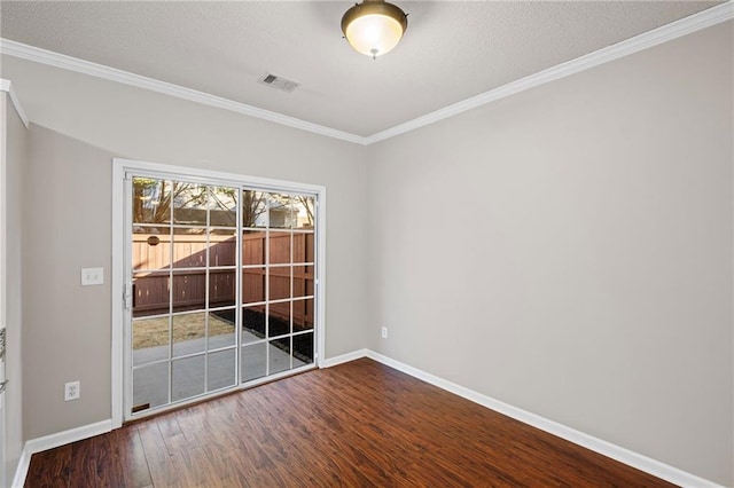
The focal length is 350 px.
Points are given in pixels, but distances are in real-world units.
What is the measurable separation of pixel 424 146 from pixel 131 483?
11.8 feet

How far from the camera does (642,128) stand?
2.27 meters

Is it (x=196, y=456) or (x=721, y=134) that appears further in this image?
(x=196, y=456)

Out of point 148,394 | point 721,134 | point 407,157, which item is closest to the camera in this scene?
point 721,134

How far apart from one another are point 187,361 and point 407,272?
2325 mm

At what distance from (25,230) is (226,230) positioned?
4.52 feet

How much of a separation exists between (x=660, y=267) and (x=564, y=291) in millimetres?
597

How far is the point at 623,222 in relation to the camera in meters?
2.35

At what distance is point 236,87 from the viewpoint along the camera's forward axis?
117 inches

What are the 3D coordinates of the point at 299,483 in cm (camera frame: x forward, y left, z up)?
(212, 41, -146)

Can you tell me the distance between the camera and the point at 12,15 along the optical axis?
2.03 meters

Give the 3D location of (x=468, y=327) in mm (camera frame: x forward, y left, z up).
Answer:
(3268, -955, -782)

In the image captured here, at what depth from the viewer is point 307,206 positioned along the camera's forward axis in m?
3.96

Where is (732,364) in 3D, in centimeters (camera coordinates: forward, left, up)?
(196, -207, -68)

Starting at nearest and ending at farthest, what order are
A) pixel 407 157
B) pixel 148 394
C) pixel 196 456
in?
pixel 196 456 < pixel 148 394 < pixel 407 157

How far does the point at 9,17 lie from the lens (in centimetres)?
205

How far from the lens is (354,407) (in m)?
3.07

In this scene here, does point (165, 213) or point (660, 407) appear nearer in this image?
point (660, 407)

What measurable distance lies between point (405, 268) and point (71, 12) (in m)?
3.28

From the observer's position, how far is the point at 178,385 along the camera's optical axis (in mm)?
3113

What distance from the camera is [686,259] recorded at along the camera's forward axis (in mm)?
2113

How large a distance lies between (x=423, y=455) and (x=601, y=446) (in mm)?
1244
